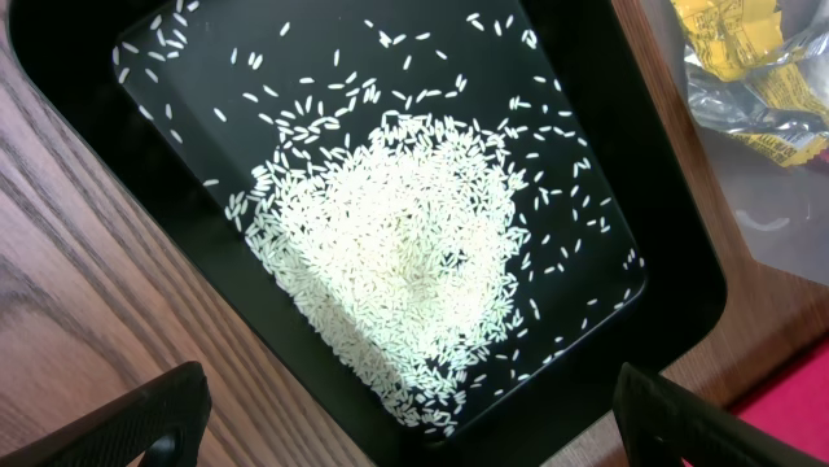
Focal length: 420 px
To bring the jaws onto the black tray near 61,39 vertically in the wrist view, the gripper should travel 6.9 cm up.
The estimated depth of the black tray near 61,39 from the camera is 14.2 cm.
Relative to the end effector, the black tray near 61,39 falls on the left.
